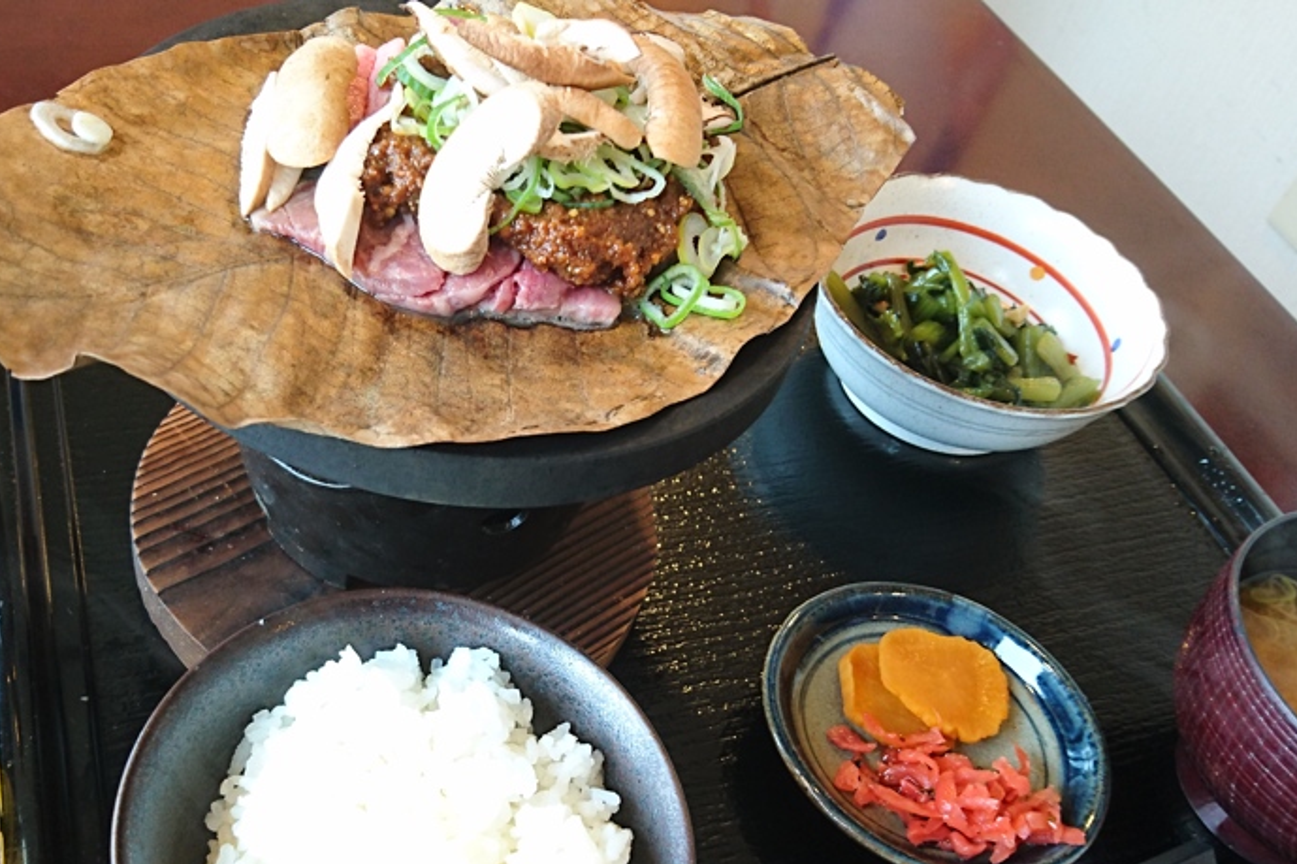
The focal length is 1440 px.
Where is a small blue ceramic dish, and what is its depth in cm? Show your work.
Pixel: (1026, 721)
Edges: (772, 640), (1104, 810)
Size in the image = √((1104 − 772)² + (810 − 640)²) = 373 px
Actual size ≈ 10.5 cm
Depth = focal length × actual size ÷ size in the image = 1440 × 10.5 ÷ 373 = 40.5 cm
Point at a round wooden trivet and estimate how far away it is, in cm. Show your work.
Pixel: (256, 576)
Edges: (132, 531), (650, 582)
Size in the image = √((650 − 132)² + (582 − 531)²) = 521 px
Actual size ≈ 14.9 cm
Depth = focal length × actual size ÷ size in the image = 1440 × 14.9 ÷ 521 = 41.2 cm
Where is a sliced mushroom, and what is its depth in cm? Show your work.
Pixel: (480, 172)
Edges: (432, 256), (529, 85)
Size in the image = √((529 − 432)² + (256 − 85)²) = 197 px
Actual size ≈ 4.7 cm
Depth = focal length × actual size ÷ size in the image = 1440 × 4.7 ÷ 197 = 34.4 cm
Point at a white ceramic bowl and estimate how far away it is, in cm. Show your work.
Pixel: (1015, 275)
Edges: (823, 294), (1166, 328)
Size in the image = √((1166 − 823)² + (328 − 294)²) = 345 px
Actual size ≈ 11.8 cm
Depth = focal length × actual size ÷ size in the image = 1440 × 11.8 ÷ 345 = 49.3 cm
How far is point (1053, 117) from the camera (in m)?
0.624
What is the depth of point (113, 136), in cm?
36.9
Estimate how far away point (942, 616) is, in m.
0.421
